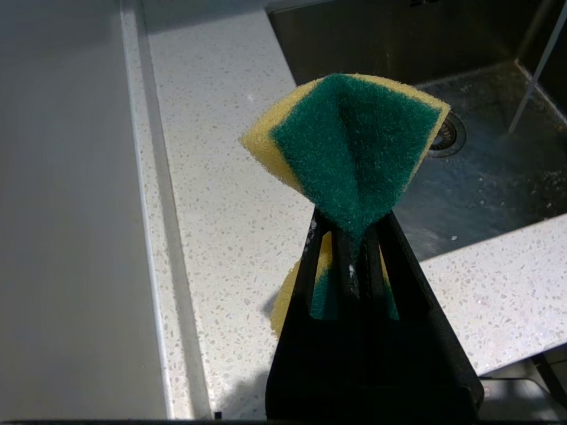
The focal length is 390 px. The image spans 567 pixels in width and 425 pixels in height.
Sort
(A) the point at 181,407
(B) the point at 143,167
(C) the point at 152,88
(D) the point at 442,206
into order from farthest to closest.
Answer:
(D) the point at 442,206 → (C) the point at 152,88 → (B) the point at 143,167 → (A) the point at 181,407

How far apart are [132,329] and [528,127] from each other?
2.345 ft

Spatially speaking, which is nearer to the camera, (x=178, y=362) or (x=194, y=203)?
(x=178, y=362)

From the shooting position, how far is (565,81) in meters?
0.632

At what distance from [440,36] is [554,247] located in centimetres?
44.9

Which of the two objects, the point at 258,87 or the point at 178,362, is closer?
the point at 178,362

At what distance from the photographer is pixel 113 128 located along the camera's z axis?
1.042ft

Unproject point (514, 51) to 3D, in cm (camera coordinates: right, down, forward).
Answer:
(44.6, -31.2, 70.5)

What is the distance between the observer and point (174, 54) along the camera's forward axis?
0.477 meters

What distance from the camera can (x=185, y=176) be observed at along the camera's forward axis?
38.8 centimetres

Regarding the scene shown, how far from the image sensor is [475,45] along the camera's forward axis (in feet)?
2.188

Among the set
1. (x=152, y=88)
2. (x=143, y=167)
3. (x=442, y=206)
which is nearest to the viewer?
(x=143, y=167)

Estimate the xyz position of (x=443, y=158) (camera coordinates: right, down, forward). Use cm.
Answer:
(28.2, -9.5, 65.3)

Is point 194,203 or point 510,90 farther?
point 510,90

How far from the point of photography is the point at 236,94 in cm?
44.0

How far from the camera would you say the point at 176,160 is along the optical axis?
15.64 inches

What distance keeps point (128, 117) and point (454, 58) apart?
0.587 meters

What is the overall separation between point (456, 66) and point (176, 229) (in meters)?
0.615

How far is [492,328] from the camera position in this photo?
291 millimetres

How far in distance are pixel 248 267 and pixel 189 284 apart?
0.171 ft

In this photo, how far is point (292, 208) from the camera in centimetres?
36.2

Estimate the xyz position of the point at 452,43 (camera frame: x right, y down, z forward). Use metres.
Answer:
(0.296, -0.297, 0.649)

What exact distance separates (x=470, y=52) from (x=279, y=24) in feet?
1.240
